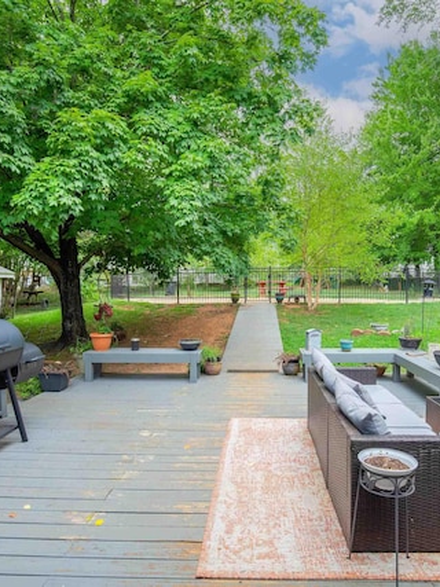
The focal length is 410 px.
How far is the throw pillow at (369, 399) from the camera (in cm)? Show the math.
Endpoints: (358, 383), (384, 418)
True size ≈ 33.9 cm
Size in pixels = √((384 - 358)² + (418 - 383)²) = 44 px
Distance from the camera = focal length · true size / size in pixels = 410 · 33.9 / 44 = 315.9 cm
